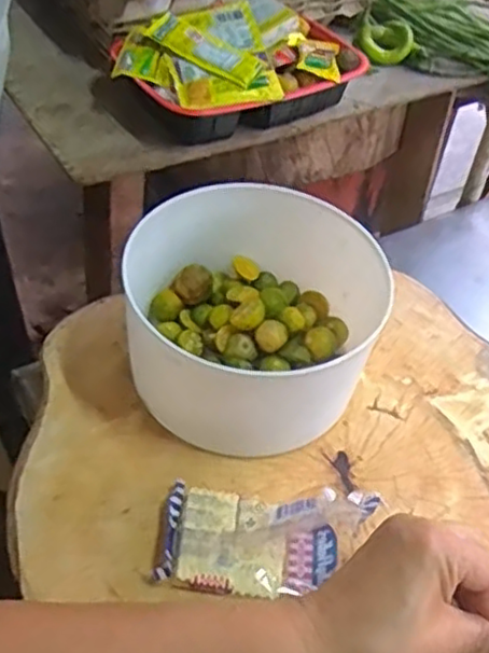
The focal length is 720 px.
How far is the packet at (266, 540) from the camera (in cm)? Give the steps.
Edges: (159, 534), (357, 544)
Physical size ≈ 11.3 cm
Apparent size = √((357 - 159)² + (544 - 534)²) = 198 px
Distance from the camera = focal length · physical size / apparent size = 720 · 11.3 / 198 = 41.1 cm
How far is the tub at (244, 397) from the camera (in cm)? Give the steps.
Edges: (256, 183), (256, 457)
Physical size ≈ 18.3 cm
Apparent size = 457 - 183 = 274 px
Distance from the camera = focal length · physical size / apparent size = 720 · 18.3 / 274 = 48.1 cm
